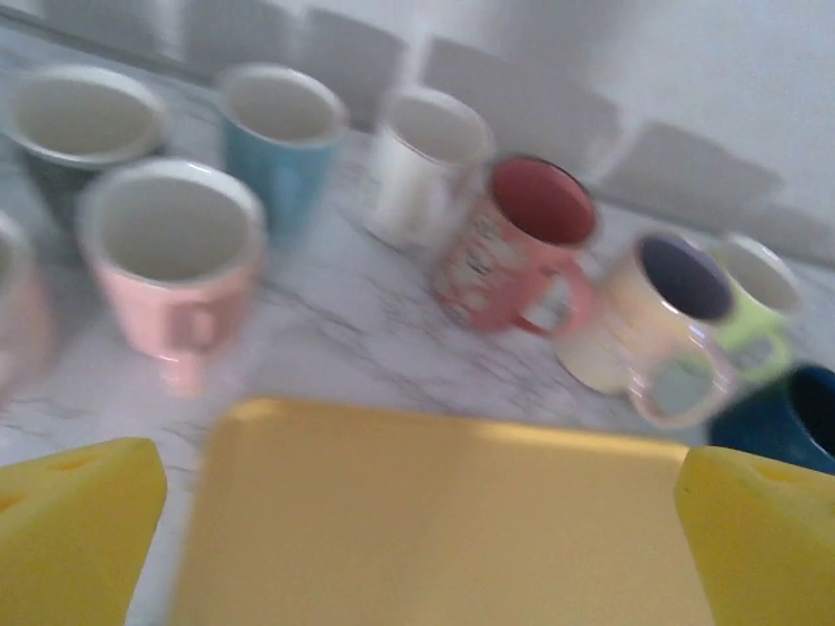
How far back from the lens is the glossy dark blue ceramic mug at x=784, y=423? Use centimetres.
36.9cm or so.
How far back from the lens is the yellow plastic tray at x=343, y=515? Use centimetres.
30.7cm or so.
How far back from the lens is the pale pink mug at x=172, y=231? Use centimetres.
27.4cm or so.
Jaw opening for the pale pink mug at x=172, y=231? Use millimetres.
Something like 85mm.
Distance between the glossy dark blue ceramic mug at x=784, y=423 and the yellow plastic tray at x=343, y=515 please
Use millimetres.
The distance is about 321mm.
